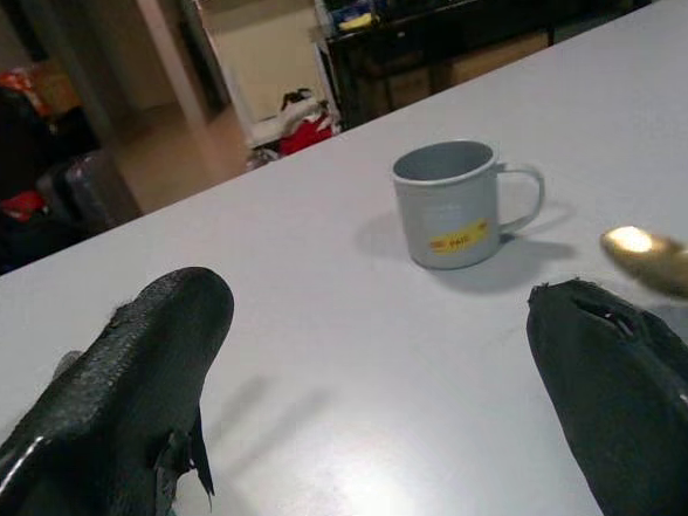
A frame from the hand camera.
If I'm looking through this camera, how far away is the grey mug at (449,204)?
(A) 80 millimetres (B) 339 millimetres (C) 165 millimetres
B
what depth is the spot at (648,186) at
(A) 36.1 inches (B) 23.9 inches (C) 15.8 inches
C
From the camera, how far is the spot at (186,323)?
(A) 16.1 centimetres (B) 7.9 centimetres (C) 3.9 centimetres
B
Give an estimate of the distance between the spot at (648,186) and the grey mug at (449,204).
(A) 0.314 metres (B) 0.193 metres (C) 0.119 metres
B
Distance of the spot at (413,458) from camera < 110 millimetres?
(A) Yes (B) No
B
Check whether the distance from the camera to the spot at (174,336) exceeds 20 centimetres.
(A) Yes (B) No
B
